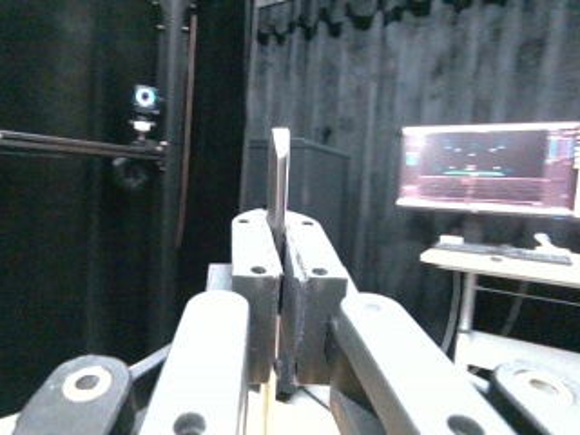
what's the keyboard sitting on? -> It's on the white desk, below the monitor.
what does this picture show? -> A close-up view of a gripper with its jaws together, in front of dark curtains, with a camera on a post to the left and a computer desk to the right.
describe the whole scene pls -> A metal gripper fills the lower middle of the view, with its jaws together and a thin metallic piece sticking up between them. Dark curtains hang behind it, with a small camera mounted on a dark post at left. On the right, a lit monitor stands over a white desk with a keyboard.
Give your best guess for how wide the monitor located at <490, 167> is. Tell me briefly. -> 13.4 in wide.
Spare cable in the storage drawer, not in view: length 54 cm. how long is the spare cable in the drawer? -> 54 cm
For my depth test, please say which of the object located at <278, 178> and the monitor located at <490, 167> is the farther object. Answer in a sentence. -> The monitor sits farther back.
